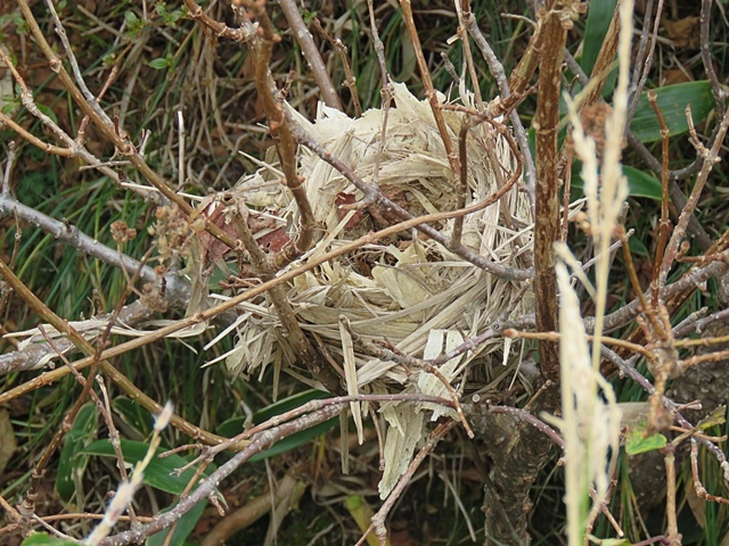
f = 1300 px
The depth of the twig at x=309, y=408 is 0.494 m.
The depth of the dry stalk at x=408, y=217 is 0.525 m.
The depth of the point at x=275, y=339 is 0.610 m.
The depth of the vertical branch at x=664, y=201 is 0.493 m.
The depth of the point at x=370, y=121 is 0.671 m.
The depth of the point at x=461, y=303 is 0.606 m.
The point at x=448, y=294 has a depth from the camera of 0.606 m.
